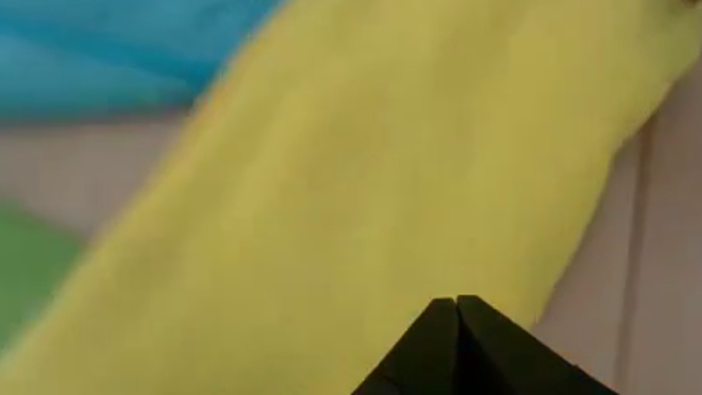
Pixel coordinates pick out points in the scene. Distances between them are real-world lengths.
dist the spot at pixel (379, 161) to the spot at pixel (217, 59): 61 millimetres
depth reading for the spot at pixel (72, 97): 168 millimetres
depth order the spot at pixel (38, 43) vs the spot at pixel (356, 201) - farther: the spot at pixel (38, 43)
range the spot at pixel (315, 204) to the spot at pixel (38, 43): 97 millimetres
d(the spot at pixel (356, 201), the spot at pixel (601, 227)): 71 millimetres
